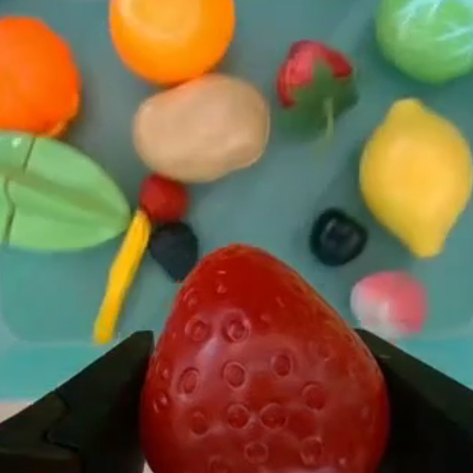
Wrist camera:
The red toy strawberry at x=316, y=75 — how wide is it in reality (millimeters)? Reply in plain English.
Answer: Maybe 34 mm.
